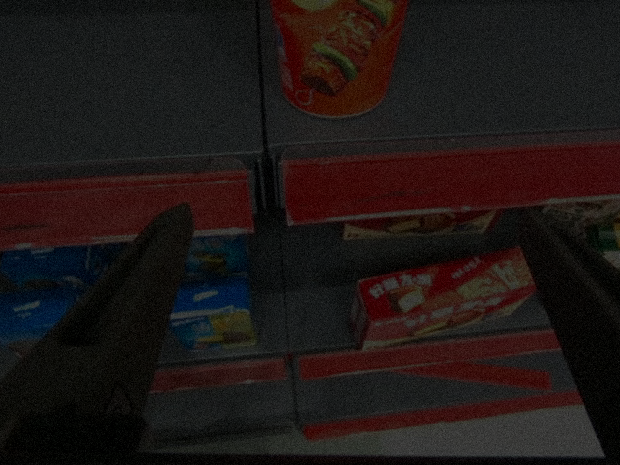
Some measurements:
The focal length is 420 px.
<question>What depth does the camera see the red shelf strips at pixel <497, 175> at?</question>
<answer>Estimated at 25.4cm.</answer>
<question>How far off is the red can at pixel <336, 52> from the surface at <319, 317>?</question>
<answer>44.7cm or so.</answer>
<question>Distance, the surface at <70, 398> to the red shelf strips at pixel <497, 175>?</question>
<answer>Straight line: 24.9cm.</answer>
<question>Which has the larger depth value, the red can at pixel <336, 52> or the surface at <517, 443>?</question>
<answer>Looks like the surface at <517, 443>.</answer>
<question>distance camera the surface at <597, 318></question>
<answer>It's 8.4cm away.</answer>
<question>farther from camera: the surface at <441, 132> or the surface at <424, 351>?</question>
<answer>The surface at <424, 351> lies farther out.</answer>
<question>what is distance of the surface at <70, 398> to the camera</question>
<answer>Roughly 6.7cm.</answer>
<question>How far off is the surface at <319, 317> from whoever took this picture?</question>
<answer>Roughly 61.0cm.</answer>
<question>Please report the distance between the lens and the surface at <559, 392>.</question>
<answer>Looks like 90.5cm.</answer>
